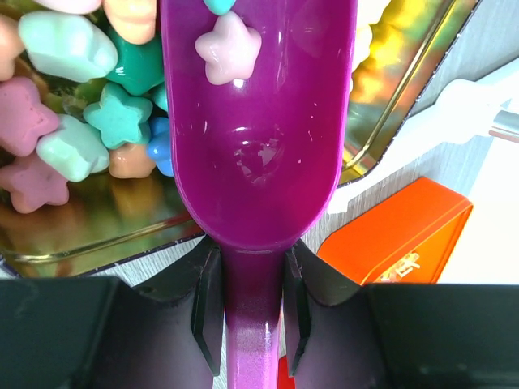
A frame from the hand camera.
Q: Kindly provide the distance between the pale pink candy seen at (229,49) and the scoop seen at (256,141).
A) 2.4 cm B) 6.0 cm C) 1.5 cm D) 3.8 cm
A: D
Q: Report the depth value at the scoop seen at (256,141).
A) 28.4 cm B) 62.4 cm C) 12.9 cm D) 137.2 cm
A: C
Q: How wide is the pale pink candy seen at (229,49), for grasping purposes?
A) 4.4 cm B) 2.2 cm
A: B
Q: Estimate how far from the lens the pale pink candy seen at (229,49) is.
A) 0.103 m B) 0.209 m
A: A
